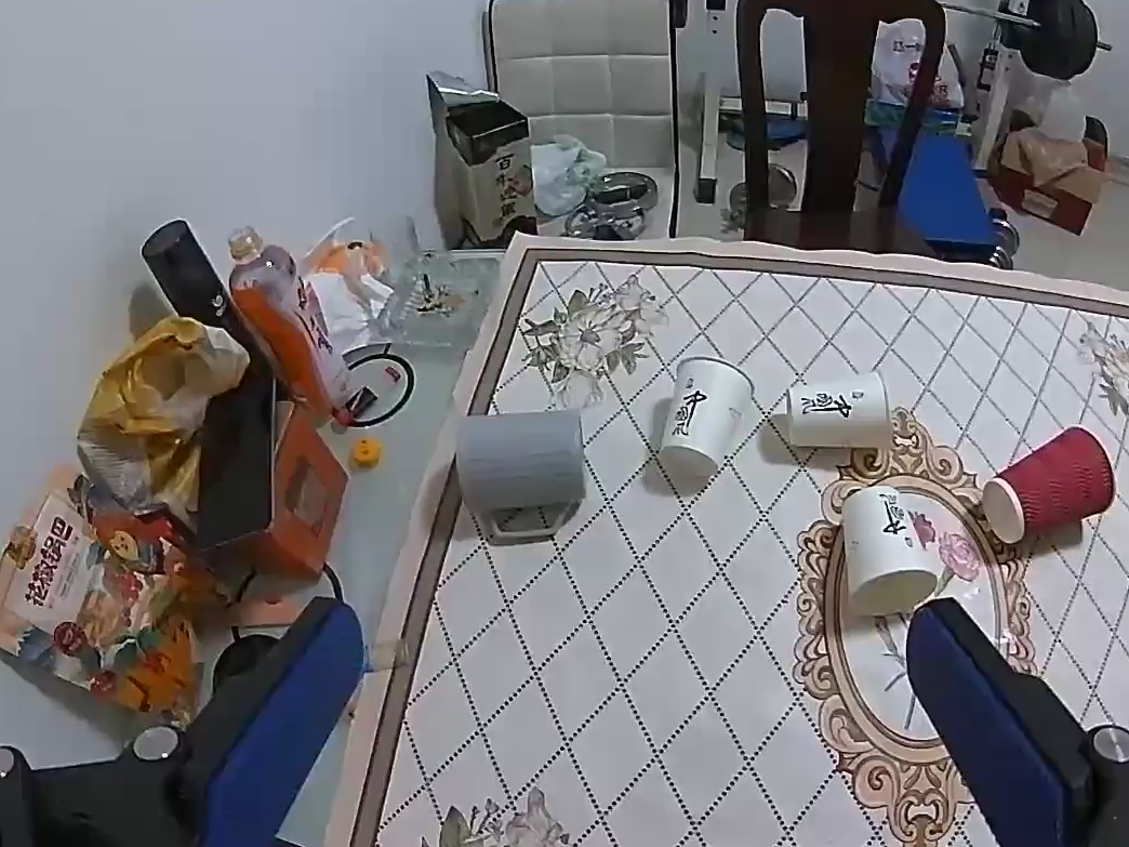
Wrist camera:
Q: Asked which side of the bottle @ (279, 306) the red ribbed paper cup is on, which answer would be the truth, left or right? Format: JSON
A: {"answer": "right"}
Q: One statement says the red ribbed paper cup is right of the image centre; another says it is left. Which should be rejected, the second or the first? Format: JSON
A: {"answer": "the second"}
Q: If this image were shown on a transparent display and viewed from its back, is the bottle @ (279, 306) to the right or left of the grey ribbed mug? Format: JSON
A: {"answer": "right"}
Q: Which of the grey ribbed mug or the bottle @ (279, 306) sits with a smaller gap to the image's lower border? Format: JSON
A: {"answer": "the grey ribbed mug"}
